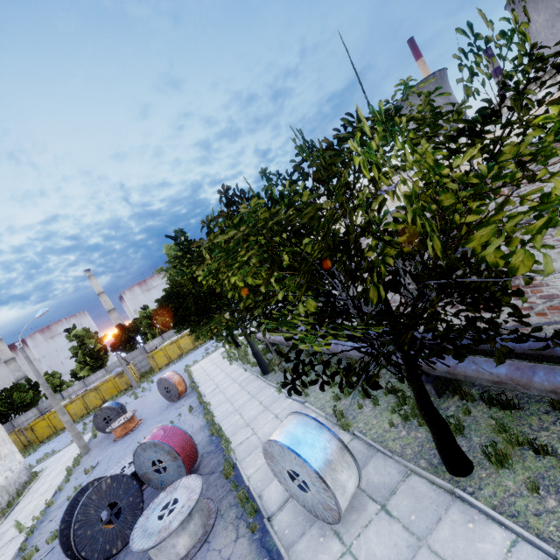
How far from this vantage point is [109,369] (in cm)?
4106

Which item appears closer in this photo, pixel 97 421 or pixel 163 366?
pixel 97 421

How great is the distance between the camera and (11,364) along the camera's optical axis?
195ft

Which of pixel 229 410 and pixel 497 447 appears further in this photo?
pixel 229 410

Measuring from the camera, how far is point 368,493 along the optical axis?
6109 millimetres

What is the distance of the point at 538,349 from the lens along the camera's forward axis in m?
2.14

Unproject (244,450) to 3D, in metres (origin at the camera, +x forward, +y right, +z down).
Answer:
(10.09, -1.28, 6.14)

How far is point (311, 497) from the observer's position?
19.6 ft

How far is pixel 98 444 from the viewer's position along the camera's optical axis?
20.0 meters

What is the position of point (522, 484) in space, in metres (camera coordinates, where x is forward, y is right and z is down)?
(4.85, 4.20, 3.54)

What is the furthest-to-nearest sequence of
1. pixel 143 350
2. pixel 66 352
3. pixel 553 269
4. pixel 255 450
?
pixel 66 352 → pixel 143 350 → pixel 255 450 → pixel 553 269

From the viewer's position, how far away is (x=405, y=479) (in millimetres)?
6012

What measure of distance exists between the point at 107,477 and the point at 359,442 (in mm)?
7928

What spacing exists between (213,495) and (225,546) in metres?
2.09

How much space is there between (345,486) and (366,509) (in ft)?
3.05

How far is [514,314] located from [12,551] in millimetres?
19864

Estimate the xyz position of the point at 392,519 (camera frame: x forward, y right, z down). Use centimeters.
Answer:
(540, 217, 461)

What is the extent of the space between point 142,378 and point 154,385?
31.3 feet

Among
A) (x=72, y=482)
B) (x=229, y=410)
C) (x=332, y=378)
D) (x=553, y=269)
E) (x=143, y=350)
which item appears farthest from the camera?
(x=143, y=350)

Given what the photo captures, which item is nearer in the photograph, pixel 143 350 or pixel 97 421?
pixel 97 421

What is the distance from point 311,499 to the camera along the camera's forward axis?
598cm

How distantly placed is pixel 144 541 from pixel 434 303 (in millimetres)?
8975

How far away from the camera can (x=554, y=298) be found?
23.8ft
